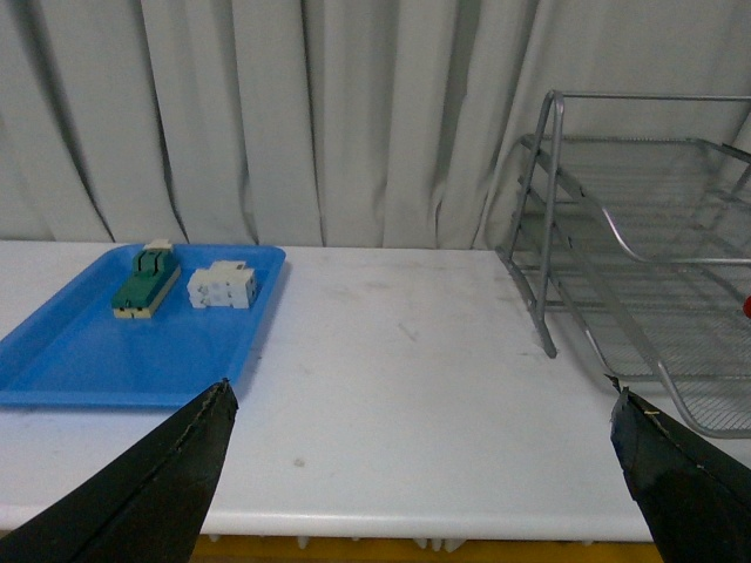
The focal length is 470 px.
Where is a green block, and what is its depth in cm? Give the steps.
Pixel: (144, 278)
Edge pixels: (131, 273), (167, 295)
Size in the image = sqrt((167 - 131)^2 + (295 - 273)^2) = 42 px
Actual size ≈ 5.1 cm
Depth = focal length * actual size / size in the image = 470 * 5.1 / 42 = 57.1 cm
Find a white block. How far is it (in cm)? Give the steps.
Pixel: (222, 286)
Edge pixels: (188, 285), (256, 285)
Size in the image = 256 - 188 = 68 px
Actual size ≈ 8.2 cm
Depth = focal length * actual size / size in the image = 470 * 8.2 / 68 = 56.7 cm
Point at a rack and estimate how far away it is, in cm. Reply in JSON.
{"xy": [543, 236], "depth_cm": 53.8}
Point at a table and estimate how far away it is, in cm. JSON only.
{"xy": [387, 353], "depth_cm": 53.1}
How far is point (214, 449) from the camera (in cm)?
9.0
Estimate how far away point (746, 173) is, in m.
0.59
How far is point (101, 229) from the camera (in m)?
0.74
